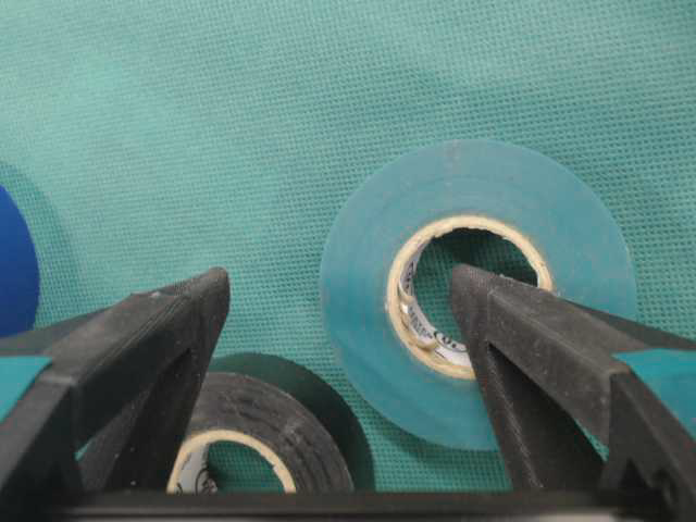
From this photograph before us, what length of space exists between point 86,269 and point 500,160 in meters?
0.123

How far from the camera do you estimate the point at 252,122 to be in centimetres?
18.0

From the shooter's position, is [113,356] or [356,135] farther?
[356,135]

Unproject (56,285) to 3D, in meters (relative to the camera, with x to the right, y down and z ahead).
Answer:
(-0.084, 0.009, 0.205)

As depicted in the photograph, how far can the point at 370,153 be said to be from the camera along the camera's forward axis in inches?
6.79

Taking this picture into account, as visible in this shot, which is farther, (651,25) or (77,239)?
(77,239)

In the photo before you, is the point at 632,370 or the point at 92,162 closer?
the point at 632,370

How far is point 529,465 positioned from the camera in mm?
126

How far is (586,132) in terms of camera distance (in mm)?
157

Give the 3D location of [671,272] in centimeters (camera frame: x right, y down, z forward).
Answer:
(7.5, 0.4, 15.6)

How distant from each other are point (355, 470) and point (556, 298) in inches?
2.73

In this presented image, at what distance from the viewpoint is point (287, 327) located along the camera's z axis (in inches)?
7.30

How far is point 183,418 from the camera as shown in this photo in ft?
0.455

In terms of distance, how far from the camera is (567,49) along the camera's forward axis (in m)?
0.156

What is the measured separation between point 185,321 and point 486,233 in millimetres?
74

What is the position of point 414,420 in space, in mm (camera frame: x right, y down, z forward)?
(17, 38, 159)

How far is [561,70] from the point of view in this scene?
0.157m

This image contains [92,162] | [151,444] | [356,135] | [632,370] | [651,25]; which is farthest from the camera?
[92,162]

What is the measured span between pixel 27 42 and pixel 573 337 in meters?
0.170

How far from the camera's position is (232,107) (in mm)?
181

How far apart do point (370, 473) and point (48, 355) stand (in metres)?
0.103

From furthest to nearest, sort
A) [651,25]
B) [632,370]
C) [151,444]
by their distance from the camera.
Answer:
[651,25]
[151,444]
[632,370]
